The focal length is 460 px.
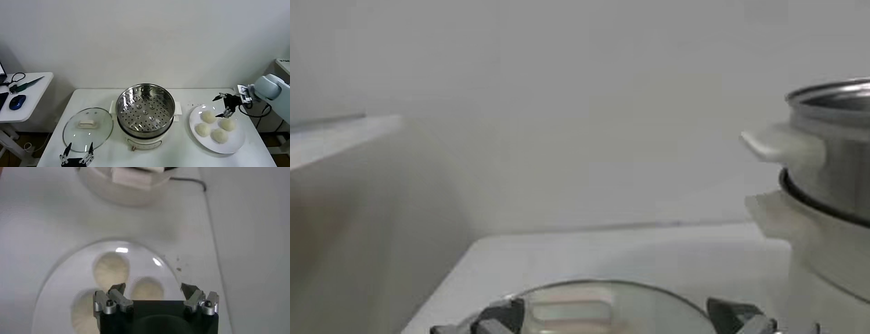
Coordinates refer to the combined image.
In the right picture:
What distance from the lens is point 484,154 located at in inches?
28.13

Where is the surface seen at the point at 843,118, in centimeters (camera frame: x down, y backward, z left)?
(-3.1, -29.0, -17.0)

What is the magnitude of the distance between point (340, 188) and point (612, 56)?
1.596 feet

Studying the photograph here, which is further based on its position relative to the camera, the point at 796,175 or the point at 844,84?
the point at 844,84

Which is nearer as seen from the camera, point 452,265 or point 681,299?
point 681,299

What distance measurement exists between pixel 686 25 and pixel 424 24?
1.223ft

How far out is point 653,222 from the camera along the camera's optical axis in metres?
0.713

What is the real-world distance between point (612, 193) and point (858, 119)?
453 millimetres

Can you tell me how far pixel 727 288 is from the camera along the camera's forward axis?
509mm

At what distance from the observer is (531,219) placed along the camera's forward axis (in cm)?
73.3

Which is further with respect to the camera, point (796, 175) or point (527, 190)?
point (527, 190)

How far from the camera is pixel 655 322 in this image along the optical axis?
1.486 ft

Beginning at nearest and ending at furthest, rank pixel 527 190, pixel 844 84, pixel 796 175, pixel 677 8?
1. pixel 796 175
2. pixel 844 84
3. pixel 677 8
4. pixel 527 190

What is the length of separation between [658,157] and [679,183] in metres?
0.053

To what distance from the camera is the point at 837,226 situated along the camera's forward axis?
0.302 m

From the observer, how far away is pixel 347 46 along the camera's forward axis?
696 mm

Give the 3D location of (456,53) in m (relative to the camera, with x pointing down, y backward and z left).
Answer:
(-0.164, -0.681, 0.179)

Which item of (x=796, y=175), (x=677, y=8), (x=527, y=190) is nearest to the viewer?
(x=796, y=175)

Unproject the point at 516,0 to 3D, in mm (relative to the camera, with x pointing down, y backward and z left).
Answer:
(-230, -654, 88)

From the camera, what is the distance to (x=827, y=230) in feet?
1.029

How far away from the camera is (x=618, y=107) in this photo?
2.216 feet

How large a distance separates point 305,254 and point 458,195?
0.984 ft
